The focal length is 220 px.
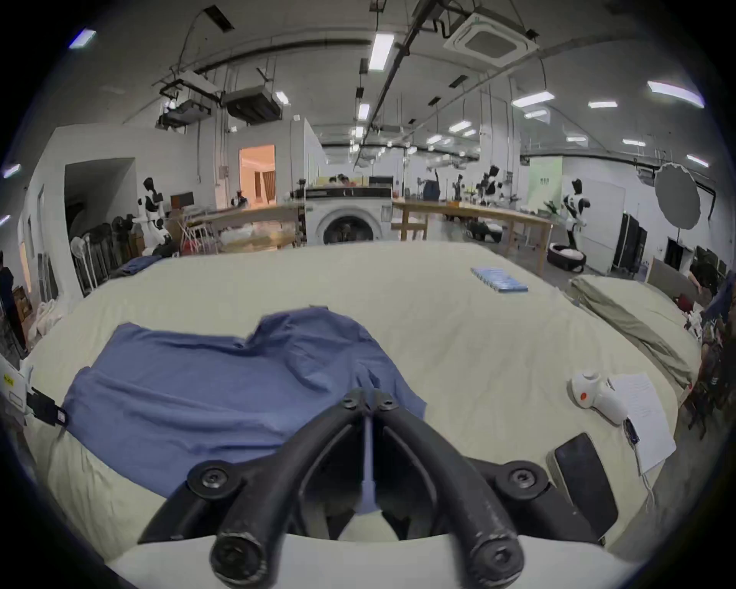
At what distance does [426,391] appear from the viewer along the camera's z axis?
0.248 meters

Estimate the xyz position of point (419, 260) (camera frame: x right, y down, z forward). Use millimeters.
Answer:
(141, -95, 578)

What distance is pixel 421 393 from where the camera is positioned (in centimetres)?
24.6

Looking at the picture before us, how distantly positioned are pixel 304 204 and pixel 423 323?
1.265 meters

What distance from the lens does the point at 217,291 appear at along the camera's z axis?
435 mm

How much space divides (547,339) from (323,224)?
4.579ft

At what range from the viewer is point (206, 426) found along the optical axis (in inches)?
5.85

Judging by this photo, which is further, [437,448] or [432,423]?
[432,423]

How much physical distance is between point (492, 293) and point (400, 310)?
229 mm

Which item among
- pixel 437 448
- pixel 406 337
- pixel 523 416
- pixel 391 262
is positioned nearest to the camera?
pixel 437 448

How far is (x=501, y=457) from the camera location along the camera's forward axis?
166 millimetres

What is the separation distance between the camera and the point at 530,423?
194mm

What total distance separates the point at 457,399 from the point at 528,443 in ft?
0.376

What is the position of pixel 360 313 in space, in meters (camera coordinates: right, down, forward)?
(-0.014, 0.031, 0.379)

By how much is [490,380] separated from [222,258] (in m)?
0.786

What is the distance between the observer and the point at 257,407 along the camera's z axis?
198mm

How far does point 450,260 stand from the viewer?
58.7 cm

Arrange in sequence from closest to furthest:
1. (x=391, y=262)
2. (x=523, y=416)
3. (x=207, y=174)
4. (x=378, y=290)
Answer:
(x=523, y=416)
(x=378, y=290)
(x=391, y=262)
(x=207, y=174)

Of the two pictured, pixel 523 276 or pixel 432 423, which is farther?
pixel 523 276

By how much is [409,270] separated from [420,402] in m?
0.346

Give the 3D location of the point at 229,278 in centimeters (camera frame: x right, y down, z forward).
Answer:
(-35.6, -4.1, 48.6)

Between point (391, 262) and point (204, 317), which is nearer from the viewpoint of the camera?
point (204, 317)

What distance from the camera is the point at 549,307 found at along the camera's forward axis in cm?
39.5
